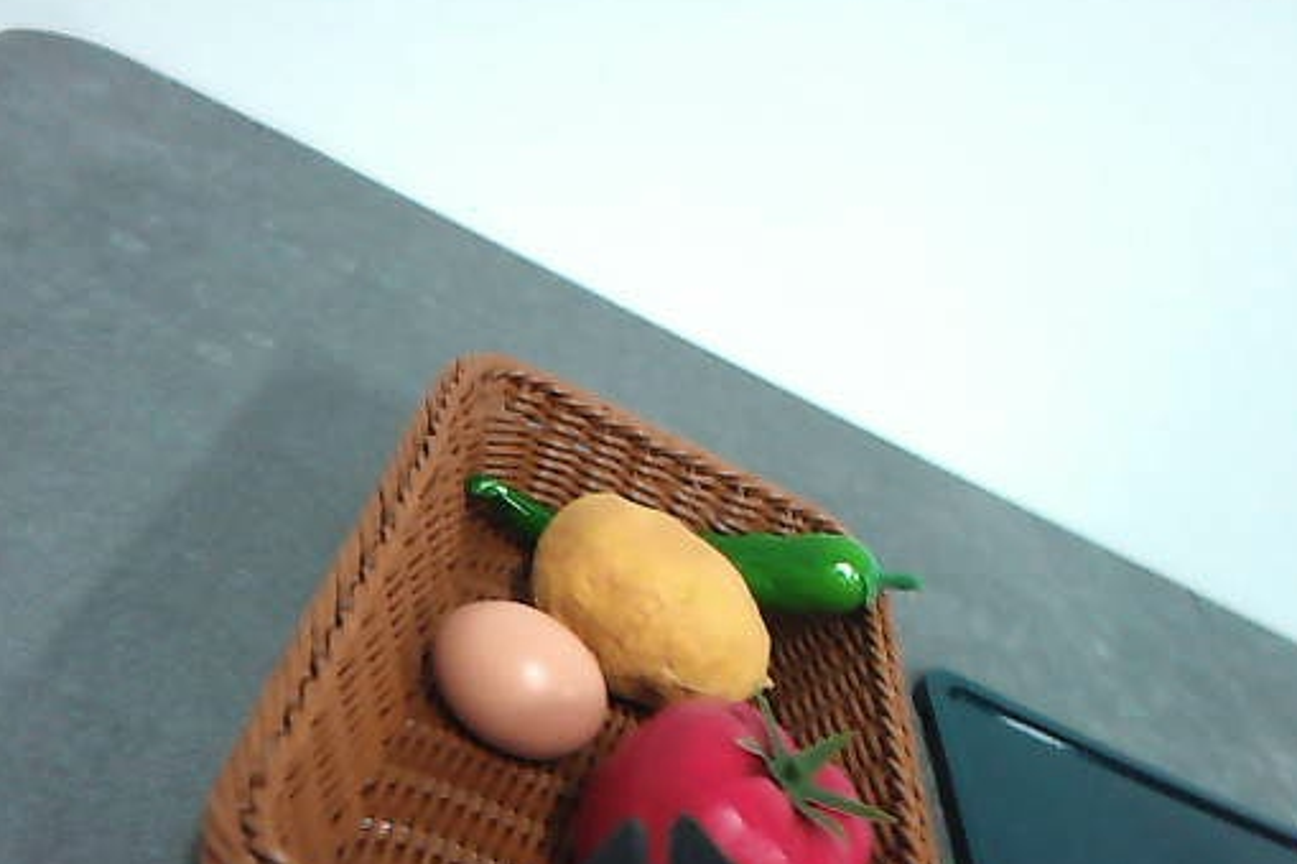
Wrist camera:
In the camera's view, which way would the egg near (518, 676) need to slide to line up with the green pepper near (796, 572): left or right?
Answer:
right
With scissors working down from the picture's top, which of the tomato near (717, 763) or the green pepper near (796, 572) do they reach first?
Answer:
the green pepper
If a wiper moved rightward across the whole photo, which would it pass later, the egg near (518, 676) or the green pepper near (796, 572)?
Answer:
the green pepper
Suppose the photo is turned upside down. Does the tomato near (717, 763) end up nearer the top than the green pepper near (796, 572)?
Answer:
yes
